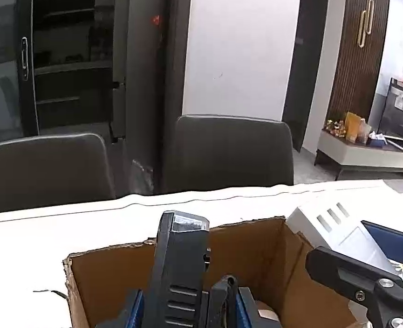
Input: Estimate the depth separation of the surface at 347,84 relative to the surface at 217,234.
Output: 2.313 m
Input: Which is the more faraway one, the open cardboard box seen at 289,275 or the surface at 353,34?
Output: The surface at 353,34
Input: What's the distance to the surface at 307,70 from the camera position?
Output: 2.922 m
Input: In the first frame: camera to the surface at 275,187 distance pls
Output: 0.679 m
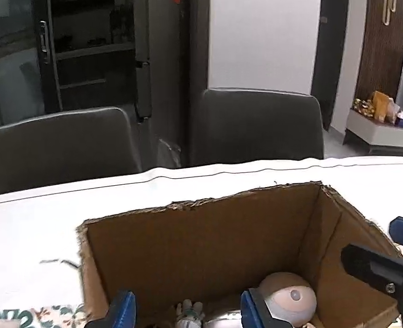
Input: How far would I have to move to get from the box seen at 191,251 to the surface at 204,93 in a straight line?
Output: 0.574 m
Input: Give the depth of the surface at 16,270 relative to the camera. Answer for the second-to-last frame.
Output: 0.359 m
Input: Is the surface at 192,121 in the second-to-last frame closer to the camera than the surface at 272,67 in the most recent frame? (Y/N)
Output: Y
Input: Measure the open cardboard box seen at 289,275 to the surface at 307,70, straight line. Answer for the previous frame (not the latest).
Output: 3.075 m
